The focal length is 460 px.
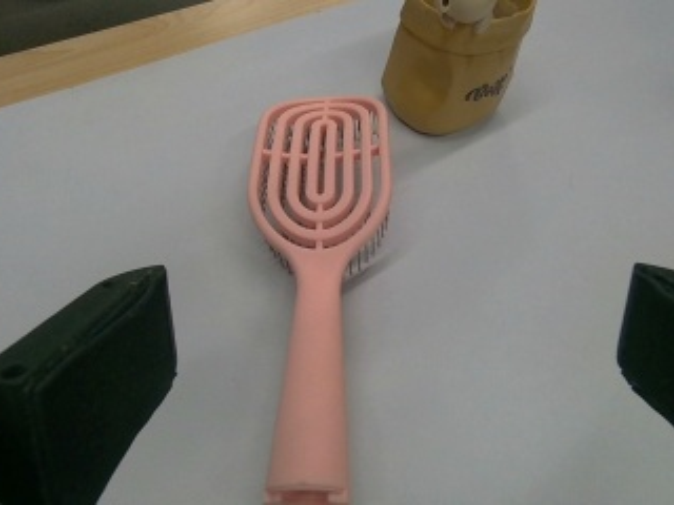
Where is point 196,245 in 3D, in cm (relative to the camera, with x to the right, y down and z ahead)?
(-7.5, -0.4, 24.8)

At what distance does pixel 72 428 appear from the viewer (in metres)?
0.062

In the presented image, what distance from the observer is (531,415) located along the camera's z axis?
0.203m

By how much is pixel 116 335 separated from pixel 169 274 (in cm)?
17.4

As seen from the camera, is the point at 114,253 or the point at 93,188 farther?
the point at 93,188

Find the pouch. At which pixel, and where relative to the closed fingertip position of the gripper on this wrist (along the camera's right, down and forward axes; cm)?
[456,66], offset (5.6, -11.5, 14.8)

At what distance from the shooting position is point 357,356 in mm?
216

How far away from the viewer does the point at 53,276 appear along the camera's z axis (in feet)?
0.768

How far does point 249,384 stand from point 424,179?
15.9cm

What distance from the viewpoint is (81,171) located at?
0.274 meters

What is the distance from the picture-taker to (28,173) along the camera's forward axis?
0.889ft

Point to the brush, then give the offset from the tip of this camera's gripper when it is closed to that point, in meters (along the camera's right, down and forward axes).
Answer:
[323, 274], offset (-0.019, 0.003, 0.100)

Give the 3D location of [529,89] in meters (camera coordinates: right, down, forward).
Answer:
(0.145, -0.122, 0.338)

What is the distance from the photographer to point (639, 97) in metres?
0.338

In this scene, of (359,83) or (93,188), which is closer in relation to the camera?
(93,188)

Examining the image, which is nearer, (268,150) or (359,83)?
(268,150)

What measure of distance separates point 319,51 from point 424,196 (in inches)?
6.29

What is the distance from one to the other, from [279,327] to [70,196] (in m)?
0.147

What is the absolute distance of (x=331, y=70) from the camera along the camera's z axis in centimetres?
34.0
